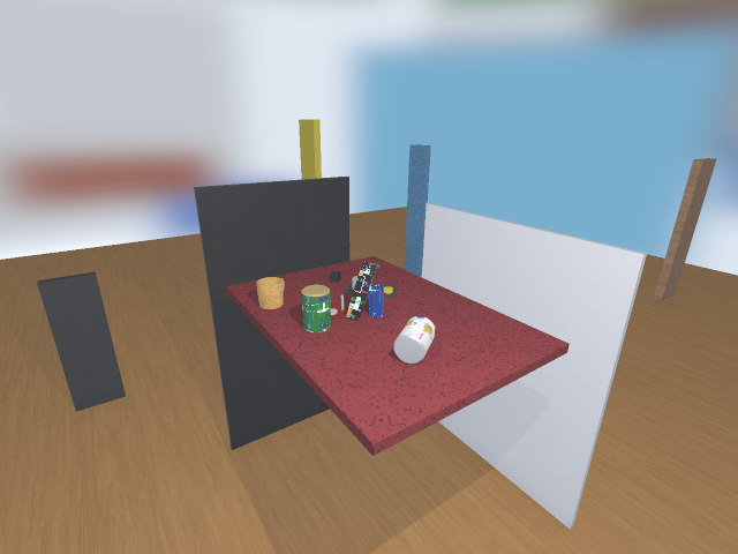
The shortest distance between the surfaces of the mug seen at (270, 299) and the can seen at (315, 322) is 0.135 m.
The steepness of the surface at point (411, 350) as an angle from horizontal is 90 deg.
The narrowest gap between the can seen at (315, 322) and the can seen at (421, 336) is 0.203 m.
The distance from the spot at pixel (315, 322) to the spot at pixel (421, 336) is 0.287 m.
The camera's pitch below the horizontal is 21 deg.
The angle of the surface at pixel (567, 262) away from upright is 0 deg.
